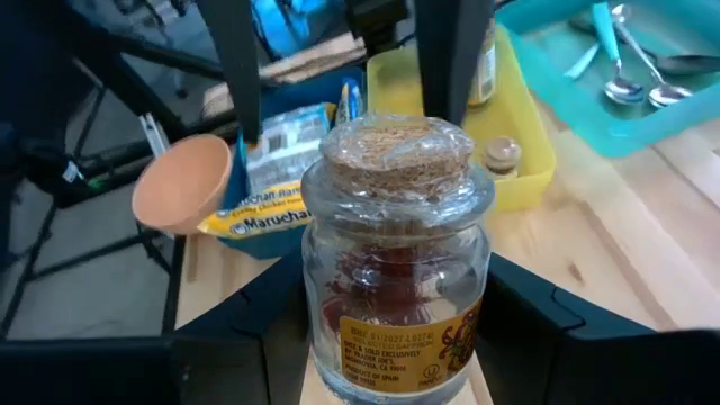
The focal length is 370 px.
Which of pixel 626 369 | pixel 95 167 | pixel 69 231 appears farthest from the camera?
pixel 69 231

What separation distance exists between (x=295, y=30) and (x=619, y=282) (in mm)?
2332

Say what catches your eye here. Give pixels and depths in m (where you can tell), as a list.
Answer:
- glass jar [393,280]
- cork lid [396,152]: 0.064 m

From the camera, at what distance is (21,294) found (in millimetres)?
1868

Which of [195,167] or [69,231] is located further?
[69,231]

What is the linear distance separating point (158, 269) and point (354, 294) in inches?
73.41

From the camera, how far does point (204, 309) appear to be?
0.448 m

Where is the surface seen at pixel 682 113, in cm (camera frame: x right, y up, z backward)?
(32.0, 8.5, -35.7)

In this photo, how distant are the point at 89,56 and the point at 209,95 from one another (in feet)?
0.860

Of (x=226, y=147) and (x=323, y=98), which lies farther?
(x=323, y=98)

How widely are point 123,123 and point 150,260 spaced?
1.418 meters

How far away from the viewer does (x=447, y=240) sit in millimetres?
62

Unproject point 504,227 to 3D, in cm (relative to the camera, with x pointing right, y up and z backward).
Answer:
(15.6, -3.0, -39.0)

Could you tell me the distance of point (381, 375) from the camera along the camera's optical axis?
72mm

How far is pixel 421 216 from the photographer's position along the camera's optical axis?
0.191 feet

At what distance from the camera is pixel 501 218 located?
397 mm

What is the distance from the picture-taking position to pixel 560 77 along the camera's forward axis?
404 mm

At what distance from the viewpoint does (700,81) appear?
41.1 cm
